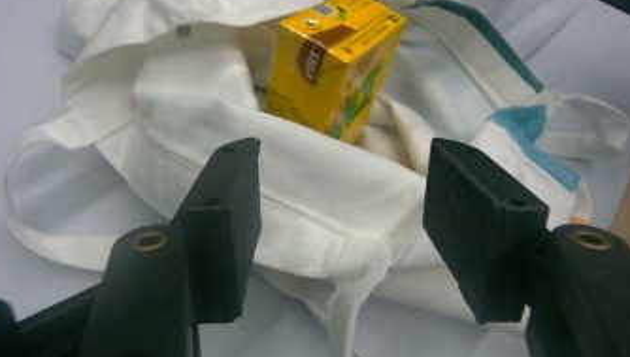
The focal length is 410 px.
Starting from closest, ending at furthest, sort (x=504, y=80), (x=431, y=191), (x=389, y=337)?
1. (x=431, y=191)
2. (x=389, y=337)
3. (x=504, y=80)

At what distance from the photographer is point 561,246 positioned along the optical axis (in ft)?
0.236

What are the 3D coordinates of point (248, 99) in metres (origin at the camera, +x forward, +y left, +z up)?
(0.212, 0.035, 0.041)

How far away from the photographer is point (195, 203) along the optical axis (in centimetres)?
8.0

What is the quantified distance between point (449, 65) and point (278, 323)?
21.9 centimetres

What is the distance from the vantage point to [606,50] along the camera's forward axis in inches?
20.19

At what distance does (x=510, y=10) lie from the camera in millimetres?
527

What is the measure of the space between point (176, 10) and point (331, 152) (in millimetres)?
115

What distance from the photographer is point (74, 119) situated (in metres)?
0.226

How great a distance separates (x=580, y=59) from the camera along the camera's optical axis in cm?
48.2

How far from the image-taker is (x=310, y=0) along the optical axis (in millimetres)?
253

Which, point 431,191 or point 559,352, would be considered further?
point 431,191

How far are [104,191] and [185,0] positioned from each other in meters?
0.120

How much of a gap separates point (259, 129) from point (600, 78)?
45.6 cm

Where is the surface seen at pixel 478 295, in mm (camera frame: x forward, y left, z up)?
(86, -35, -25)

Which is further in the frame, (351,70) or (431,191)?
(351,70)

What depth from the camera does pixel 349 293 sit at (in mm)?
149

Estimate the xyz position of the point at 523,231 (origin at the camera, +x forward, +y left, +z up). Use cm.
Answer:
(7.9, -4.0, -1.0)

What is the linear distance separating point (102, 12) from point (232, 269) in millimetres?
297

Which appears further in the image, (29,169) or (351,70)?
(29,169)

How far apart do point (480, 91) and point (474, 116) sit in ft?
0.058

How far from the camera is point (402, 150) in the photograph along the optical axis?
0.280 metres

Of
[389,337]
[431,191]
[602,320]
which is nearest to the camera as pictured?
[602,320]
